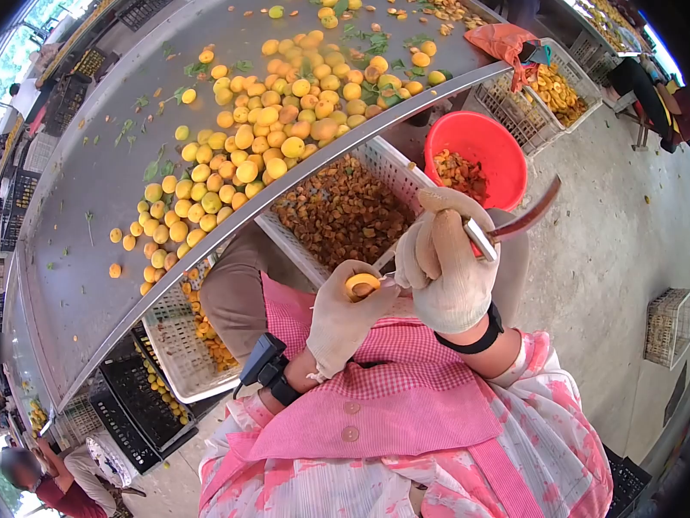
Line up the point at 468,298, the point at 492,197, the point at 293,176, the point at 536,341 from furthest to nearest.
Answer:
1. the point at 492,197
2. the point at 293,176
3. the point at 536,341
4. the point at 468,298

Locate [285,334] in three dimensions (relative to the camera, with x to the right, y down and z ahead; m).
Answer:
(-0.113, 0.143, 0.482)

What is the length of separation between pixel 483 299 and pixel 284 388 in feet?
0.74

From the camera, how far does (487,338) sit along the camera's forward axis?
0.729 feet

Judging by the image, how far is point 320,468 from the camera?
178mm

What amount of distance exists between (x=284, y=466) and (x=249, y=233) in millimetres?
608

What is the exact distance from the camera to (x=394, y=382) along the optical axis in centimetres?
25.7

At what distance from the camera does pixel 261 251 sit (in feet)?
2.33

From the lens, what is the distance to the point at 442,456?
0.17 meters

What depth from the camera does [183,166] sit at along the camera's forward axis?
501 millimetres

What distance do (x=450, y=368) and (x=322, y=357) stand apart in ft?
0.50

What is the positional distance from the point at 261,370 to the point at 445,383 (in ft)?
0.70

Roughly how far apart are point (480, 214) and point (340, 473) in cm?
23.2

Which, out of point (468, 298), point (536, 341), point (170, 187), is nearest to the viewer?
point (468, 298)

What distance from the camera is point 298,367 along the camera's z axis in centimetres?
27.6

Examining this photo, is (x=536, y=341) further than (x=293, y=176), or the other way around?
(x=293, y=176)

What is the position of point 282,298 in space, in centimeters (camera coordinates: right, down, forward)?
(-13.8, 8.7, 57.6)

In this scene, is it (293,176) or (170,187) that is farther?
(170,187)

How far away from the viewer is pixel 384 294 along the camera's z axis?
0.918ft

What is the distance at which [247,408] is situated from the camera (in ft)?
0.90

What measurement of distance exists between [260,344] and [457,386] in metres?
0.23

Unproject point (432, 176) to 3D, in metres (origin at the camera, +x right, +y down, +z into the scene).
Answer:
(0.213, -0.201, 0.598)
